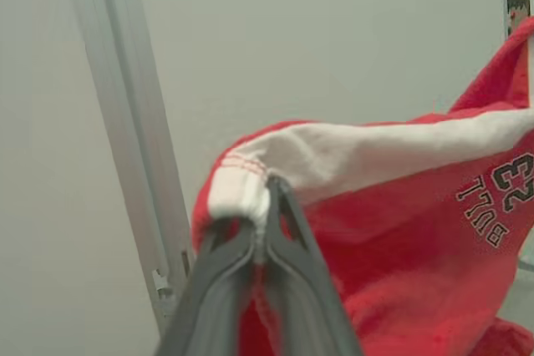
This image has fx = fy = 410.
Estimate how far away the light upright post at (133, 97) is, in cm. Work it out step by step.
Actual size: about 6.7 cm
Endpoints: (99, 105), (161, 92)
Apparent size = sqrt((161 - 99)^2 + (105 - 92)^2) = 63 px
Distance from the camera = focal length * actual size / apparent size = 410 * 6.7 / 63 = 43.6 cm
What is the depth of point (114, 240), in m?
0.415
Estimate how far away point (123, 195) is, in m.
0.419
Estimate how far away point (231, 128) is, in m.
0.502
